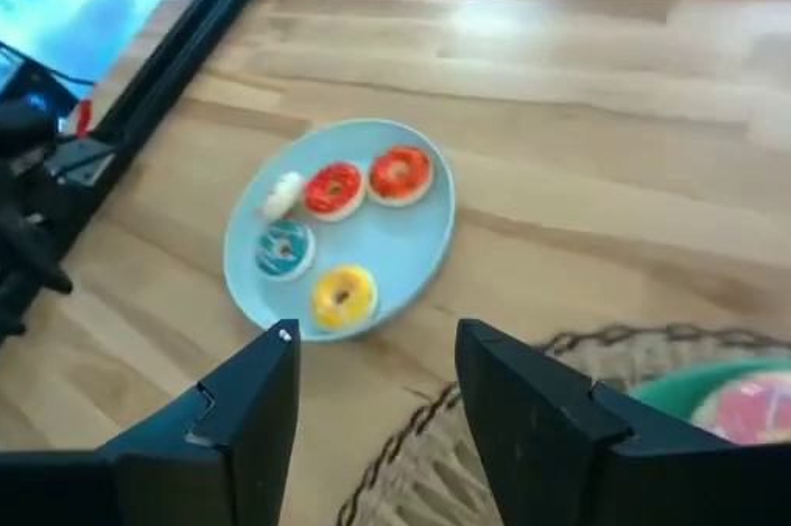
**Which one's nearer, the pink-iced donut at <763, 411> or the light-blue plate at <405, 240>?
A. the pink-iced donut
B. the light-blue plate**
A

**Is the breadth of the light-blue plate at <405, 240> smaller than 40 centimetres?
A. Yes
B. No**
A

